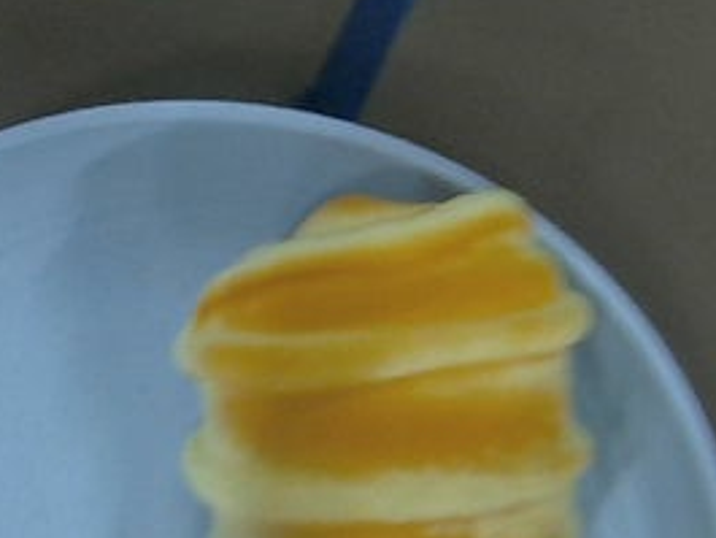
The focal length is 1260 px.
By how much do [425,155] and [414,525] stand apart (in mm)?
61

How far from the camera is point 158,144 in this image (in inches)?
8.36

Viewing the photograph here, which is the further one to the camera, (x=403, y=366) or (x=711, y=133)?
(x=711, y=133)

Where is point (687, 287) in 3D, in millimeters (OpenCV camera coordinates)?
(62, 4, 246)

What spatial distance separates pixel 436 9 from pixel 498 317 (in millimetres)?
71

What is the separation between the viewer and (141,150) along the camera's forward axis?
0.699ft

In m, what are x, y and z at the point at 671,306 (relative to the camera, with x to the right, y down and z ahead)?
(0.059, 0.007, 0.246)

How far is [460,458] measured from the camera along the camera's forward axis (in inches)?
7.51

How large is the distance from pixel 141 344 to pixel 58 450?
2.6cm

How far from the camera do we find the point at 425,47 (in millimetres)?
237

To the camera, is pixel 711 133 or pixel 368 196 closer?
pixel 368 196

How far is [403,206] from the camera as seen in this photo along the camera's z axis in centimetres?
19.9

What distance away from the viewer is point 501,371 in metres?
0.193

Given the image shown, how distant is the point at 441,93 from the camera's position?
0.782ft

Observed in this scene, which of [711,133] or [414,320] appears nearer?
[414,320]

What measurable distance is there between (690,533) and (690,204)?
62 millimetres

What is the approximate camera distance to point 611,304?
0.215 metres

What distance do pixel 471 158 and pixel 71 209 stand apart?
0.246ft

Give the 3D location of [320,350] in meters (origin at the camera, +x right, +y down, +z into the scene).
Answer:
(-0.006, 0.012, 0.188)

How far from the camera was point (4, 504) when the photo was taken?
0.234 metres

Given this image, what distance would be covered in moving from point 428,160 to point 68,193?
63 millimetres
